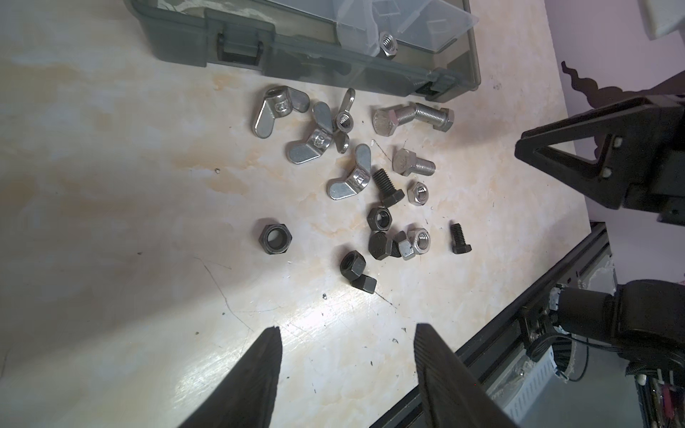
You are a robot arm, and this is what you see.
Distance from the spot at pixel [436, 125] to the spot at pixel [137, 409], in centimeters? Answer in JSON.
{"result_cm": 33.1}
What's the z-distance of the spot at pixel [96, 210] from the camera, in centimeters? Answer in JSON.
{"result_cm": 13.6}
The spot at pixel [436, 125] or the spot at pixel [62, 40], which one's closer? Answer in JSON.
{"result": "spot at pixel [62, 40]"}
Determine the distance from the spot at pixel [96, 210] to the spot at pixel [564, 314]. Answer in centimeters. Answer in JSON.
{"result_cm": 52.7}
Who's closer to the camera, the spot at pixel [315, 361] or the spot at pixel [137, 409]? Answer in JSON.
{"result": "spot at pixel [137, 409]"}
